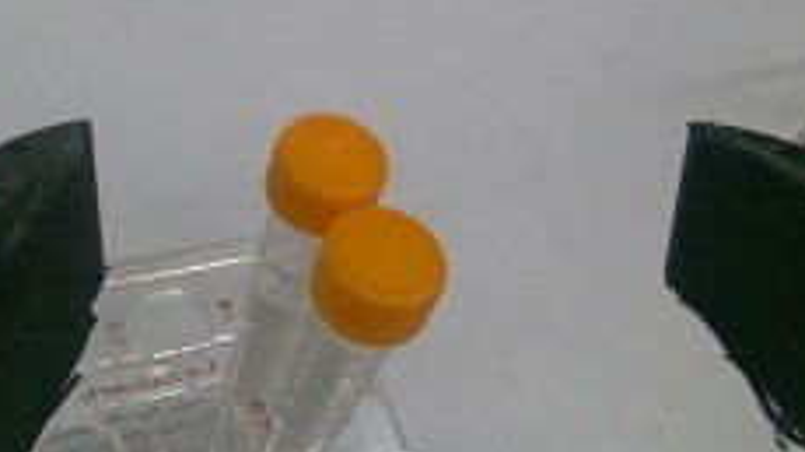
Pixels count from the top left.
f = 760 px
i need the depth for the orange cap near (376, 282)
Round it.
12 cm
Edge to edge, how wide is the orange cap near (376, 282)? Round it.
2 cm
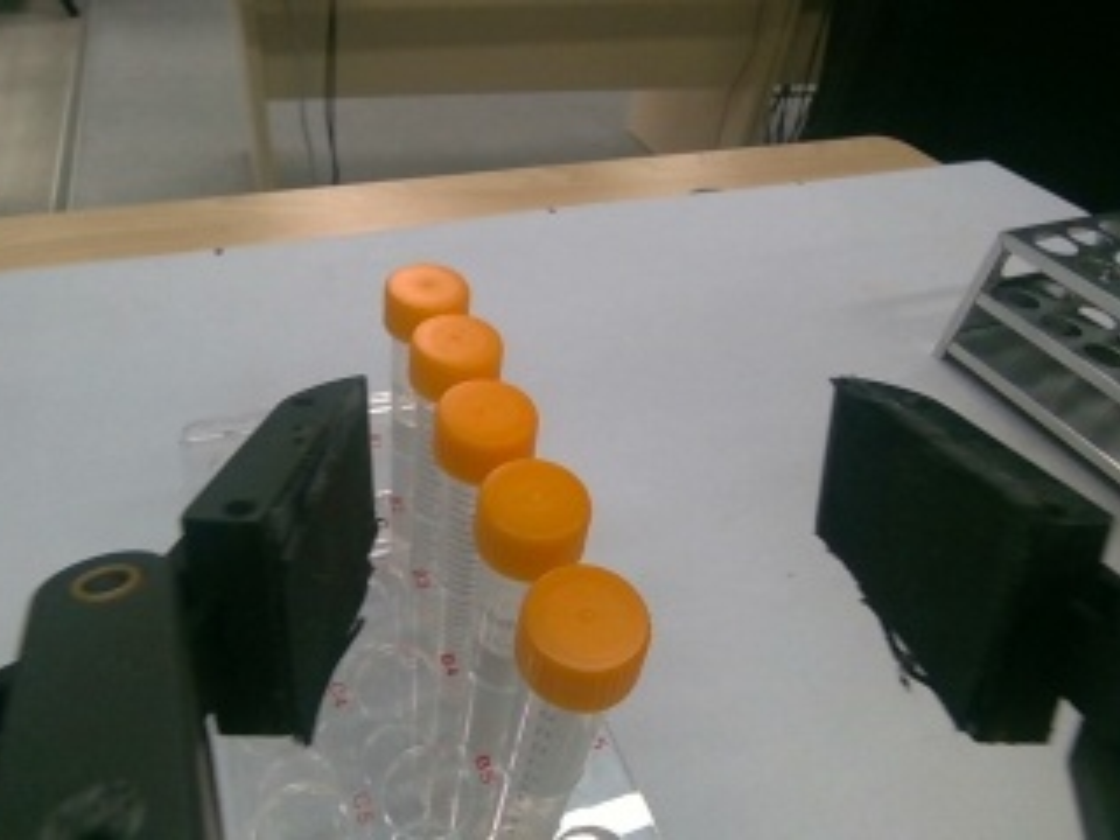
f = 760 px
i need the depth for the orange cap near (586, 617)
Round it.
12 cm
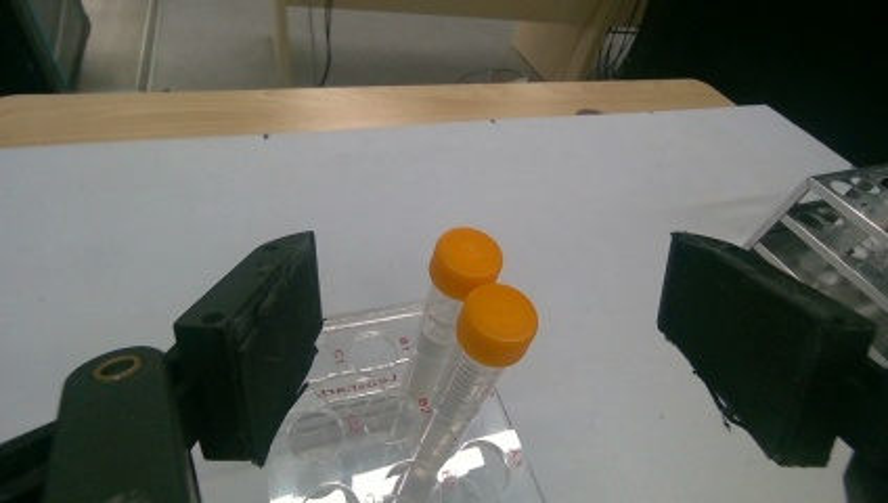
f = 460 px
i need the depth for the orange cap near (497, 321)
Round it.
12 cm
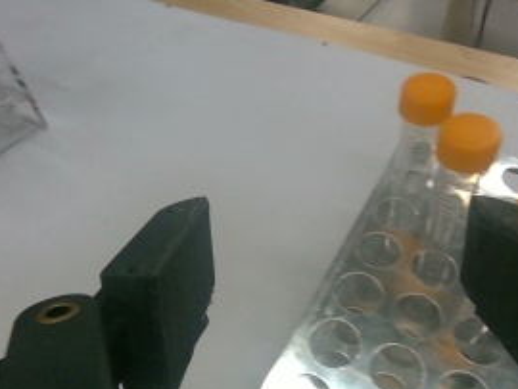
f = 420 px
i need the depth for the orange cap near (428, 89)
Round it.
15 cm
